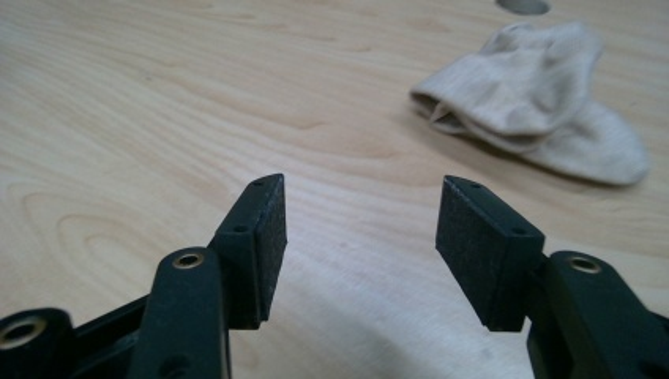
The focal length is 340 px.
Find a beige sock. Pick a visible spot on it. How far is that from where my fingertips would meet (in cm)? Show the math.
Where the fingertips would meet: at (361, 209), depth ≈ 11.2 cm
Beige sock: at (507, 97), depth ≈ 18.4 cm
Forward = object depth − fingertip depth = 18.4 − 11.2 = 7.2 cm
Right of the fingertips ≈ 8.4 cm
Down from the fingertips ≈ -5.6 cm
Distance = √(forward² + right² + down²) = √(7.2² + 8.4² + (-5.6)²) = 12.4 cm
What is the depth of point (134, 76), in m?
0.25
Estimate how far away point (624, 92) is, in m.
0.24
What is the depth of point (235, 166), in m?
0.19
